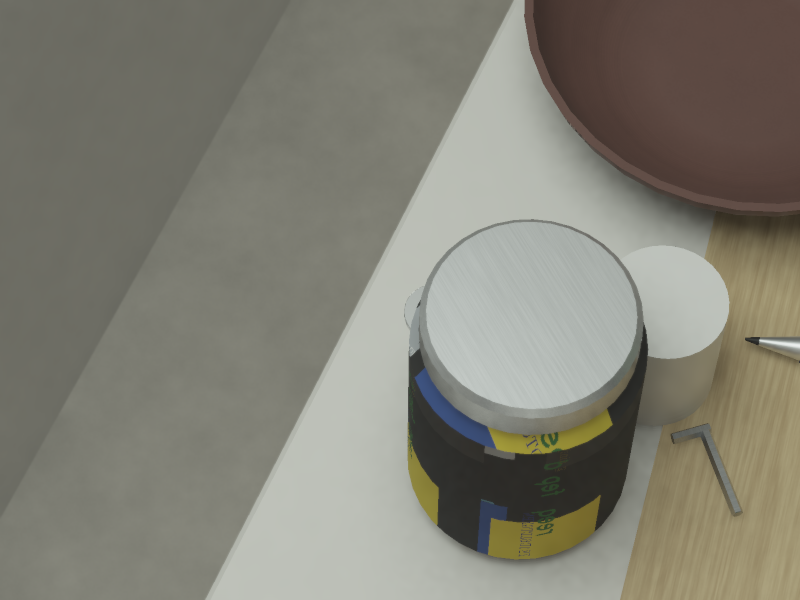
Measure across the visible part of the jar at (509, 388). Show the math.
Physical span ≈ 6.9 cm
Edge pixels: (408, 385), (641, 392)
Span in the image = √((641 - 408)² + (392 - 385)²) = 233 px
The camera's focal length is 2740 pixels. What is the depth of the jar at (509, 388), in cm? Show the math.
Distance from the camera = focal length × physical span / span in the image = 2740 × 6.9 / 233 = 81.1 cm
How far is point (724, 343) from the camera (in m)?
0.90
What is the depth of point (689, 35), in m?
0.95
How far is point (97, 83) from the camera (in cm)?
169.9
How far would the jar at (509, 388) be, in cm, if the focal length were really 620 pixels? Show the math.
Distance from the camera = focal length × physical span / span in the image = 620 × 6.9 / 233 = 18.4 cm
